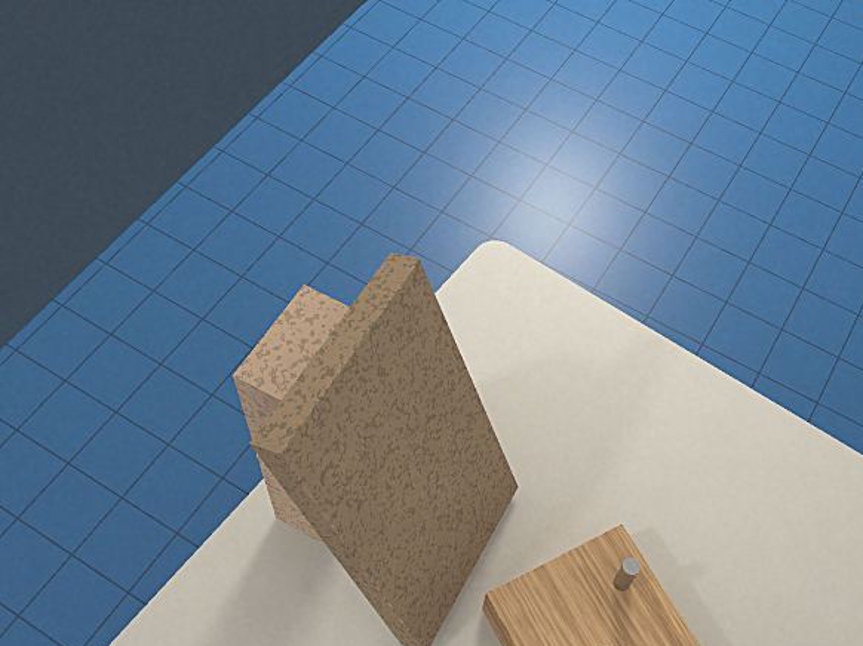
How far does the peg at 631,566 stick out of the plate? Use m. 0.027 metres.
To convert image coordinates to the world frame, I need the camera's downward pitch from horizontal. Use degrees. 57°.
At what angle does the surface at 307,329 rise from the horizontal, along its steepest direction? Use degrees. 0°.
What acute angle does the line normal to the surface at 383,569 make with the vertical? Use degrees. 68°.
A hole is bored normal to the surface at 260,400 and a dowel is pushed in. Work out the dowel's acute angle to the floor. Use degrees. 0°.
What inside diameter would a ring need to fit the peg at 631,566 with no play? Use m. 0.009 metres.
